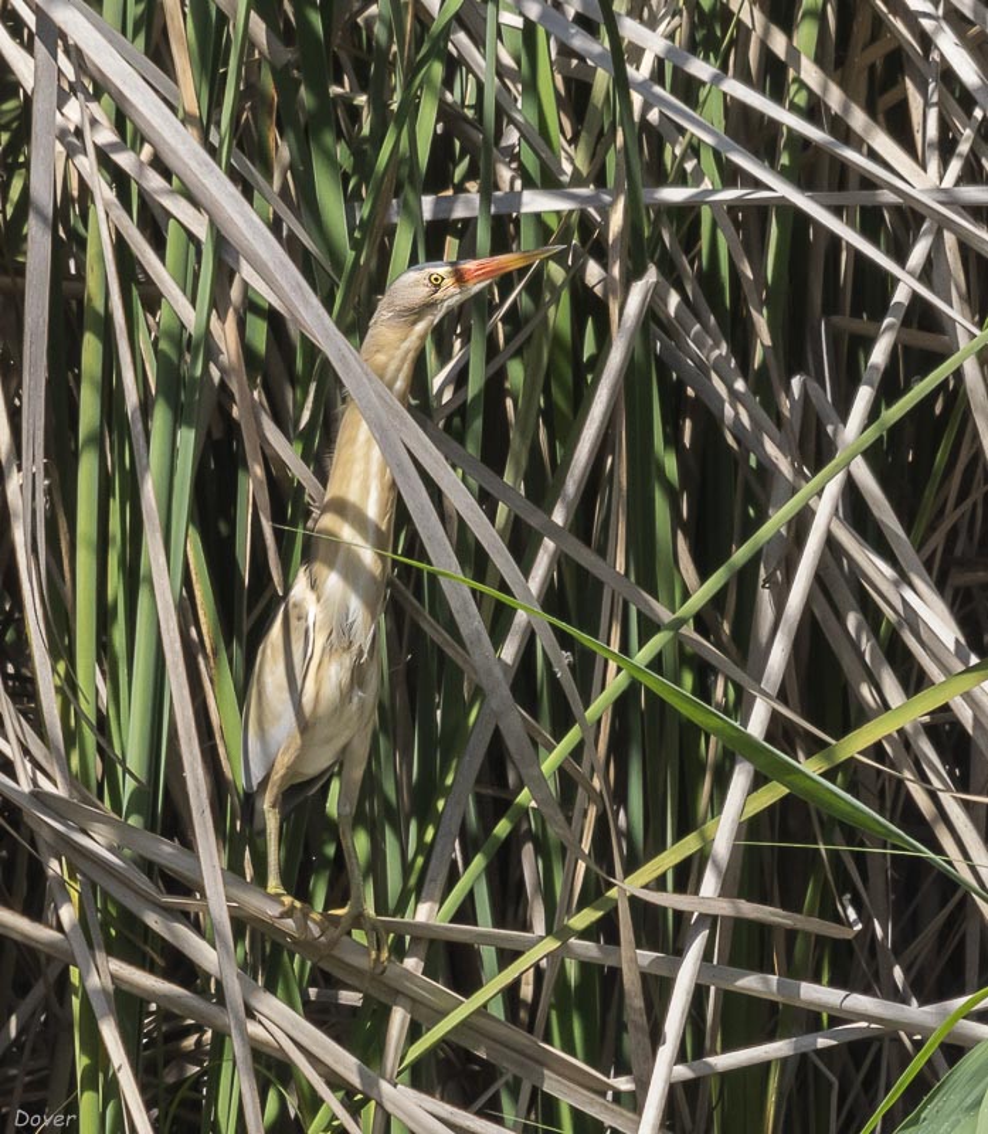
- How much distance separates the camera from the heron-like bird at (345, 598)? No need to be exact.
- 88 cm
